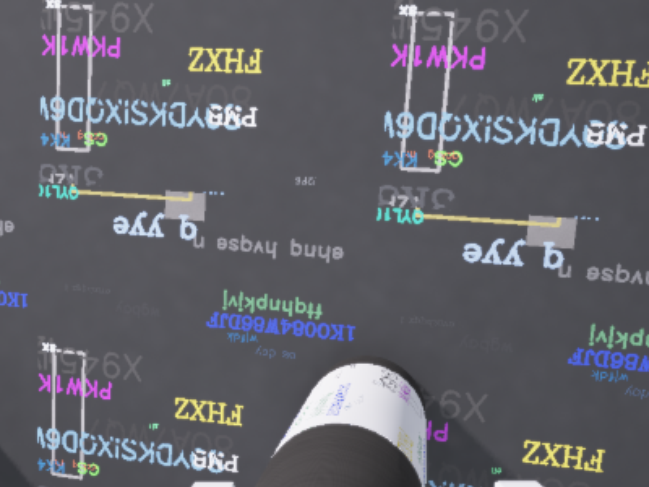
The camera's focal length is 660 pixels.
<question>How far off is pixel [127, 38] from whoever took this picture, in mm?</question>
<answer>It's roughly 286 mm from the lens.</answer>
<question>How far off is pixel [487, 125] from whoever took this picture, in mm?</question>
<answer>It's roughly 266 mm from the lens.</answer>
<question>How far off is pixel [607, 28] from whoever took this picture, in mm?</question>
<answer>It's roughly 258 mm from the lens.</answer>
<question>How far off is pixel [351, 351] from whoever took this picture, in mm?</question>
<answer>It's roughly 279 mm from the lens.</answer>
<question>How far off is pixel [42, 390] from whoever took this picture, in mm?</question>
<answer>It's roughly 302 mm from the lens.</answer>
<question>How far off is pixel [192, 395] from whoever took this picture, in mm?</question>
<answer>It's roughly 291 mm from the lens.</answer>
